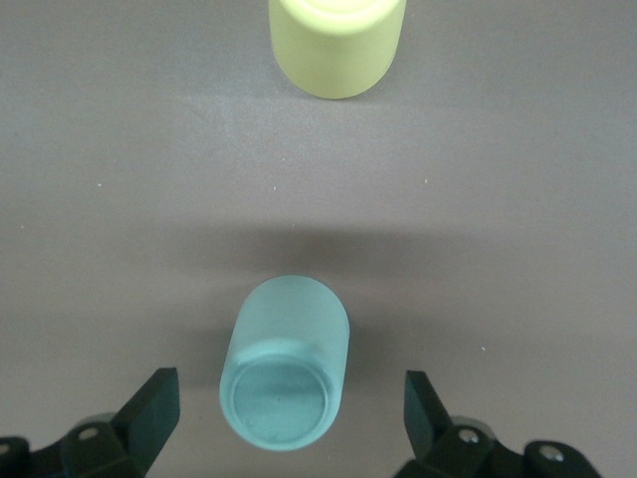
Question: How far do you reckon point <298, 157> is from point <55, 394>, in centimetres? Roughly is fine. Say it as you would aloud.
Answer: Twenty-three centimetres.

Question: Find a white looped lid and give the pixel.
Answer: Not visible.

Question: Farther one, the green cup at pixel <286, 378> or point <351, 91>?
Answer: Point <351, 91>.

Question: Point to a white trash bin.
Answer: Not in view.

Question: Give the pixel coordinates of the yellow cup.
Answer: <336, 45>

